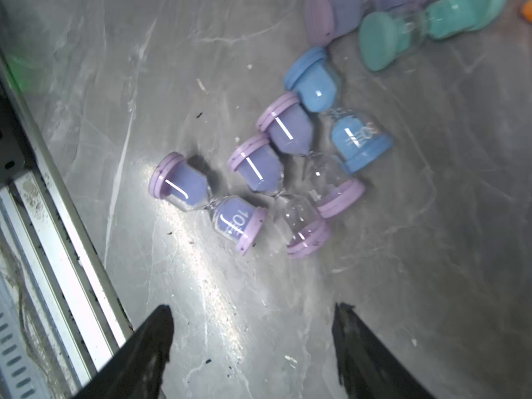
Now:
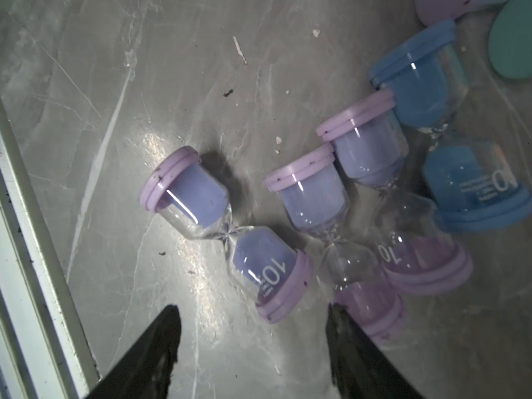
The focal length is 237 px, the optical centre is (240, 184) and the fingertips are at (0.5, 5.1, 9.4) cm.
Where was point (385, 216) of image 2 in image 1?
[310, 172]
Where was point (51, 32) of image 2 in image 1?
[77, 99]
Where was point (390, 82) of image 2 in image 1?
[296, 87]
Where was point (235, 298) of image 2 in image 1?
[225, 255]
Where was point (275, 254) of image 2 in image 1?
[241, 208]
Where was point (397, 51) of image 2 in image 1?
[292, 68]
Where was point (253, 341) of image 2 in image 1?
[243, 285]
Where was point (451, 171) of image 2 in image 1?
[342, 133]
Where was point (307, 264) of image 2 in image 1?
[262, 210]
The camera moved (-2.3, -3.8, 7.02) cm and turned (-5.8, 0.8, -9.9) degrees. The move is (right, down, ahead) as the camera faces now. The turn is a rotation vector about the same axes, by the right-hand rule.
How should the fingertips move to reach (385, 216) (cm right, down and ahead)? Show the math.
Match in image 1: (310, 172)
Lens distortion: small
Corrected for the turn = (310, 172) rotated by (5.8, -0.8, 9.9) degrees = (310, 160)
Parallax in x = 310 − 385 = -75 px
Pixels from centre = 310 − 240 = 70 px
Depth = (focal length × move right − pixels from centre × move ahead) ÷ parallax = (237 × (-2.3) − 70 × 7.02) ÷ (-75) = (-545.1 − 491.4) ÷ (-75) = -1036.5 ÷ (-75) = 13.8 cm
Right of the camera = (x − centre x) × depth ÷ focal length = (385 − 240) × 13.8 ÷ 237 = 8.4 cm
Down from the camera = (y − centre y) × depth ÷ focal length = (216 − 184) × 13.8 ÷ 237 = 1.9 cm
Offset = (right, down, depth) − fingertips = (8.4, 1.9, 13.8) − (0.5, 5.1, 9.4) = (7.9, -3.2, 4.4) cm
If I closed now, would that point be between the fingertips? no
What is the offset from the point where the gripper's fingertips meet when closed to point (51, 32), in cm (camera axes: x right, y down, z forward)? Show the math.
Match in image 1: (77, 99)
Lens distortion: small
Corrected for the turn = (77, 99) rotated by (5.8, -0.8, 9.9) degrees = (84, 41)
Parallax in x = 84 − 51 = 33 px
Pixels from centre = 84 − 240 = -156 px
Depth = (focal length × move right − pixels from centre × move ahead) ÷ parallax = (237 × (-2.3) − (-156) × 7.02) ÷ 33 = (-545.1 − (-1095.12)) ÷ 33 = 550.02 ÷ 33 = 16.7 cm
Right of the camera ≈ -13.4 cm
Down from the camera ≈ -10.0 cm
Offset = (right, down, depth) − fingertips = (-13.4, -10.0, 16.7) − (0.5, 5.1, 9.4) = (-13.9, -15.1, 7.3) cm
If I closed now, would that point be between the fingertips? no
